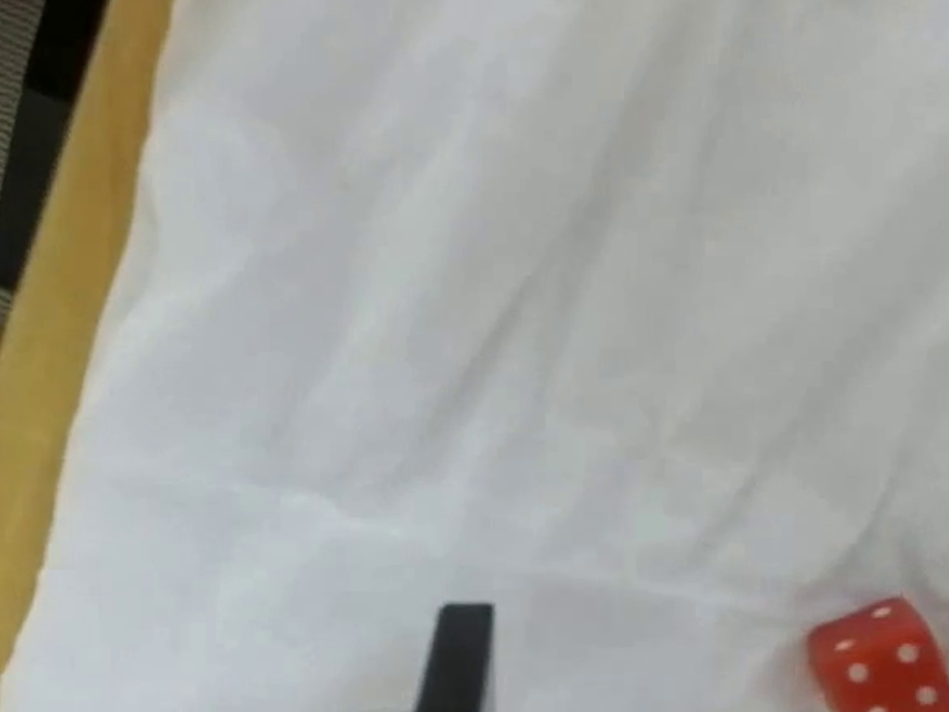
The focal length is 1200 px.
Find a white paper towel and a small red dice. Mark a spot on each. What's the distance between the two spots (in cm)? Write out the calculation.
White paper towel: pixel (730, 288), depth ≈ 16.6 cm
Small red dice: pixel (876, 658), depth ≈ 16.9 cm
Difference in the image plane ≈ 5.6 cm
Depth difference = 16.9 − 16.6 = 0.3 cm
Total distance = √(difference in the image plane² + depth difference²) = √(5.6² + 0.3²) = 5.6 cm
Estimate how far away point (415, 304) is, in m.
0.17
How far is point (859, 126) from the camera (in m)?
0.16
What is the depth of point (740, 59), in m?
0.16
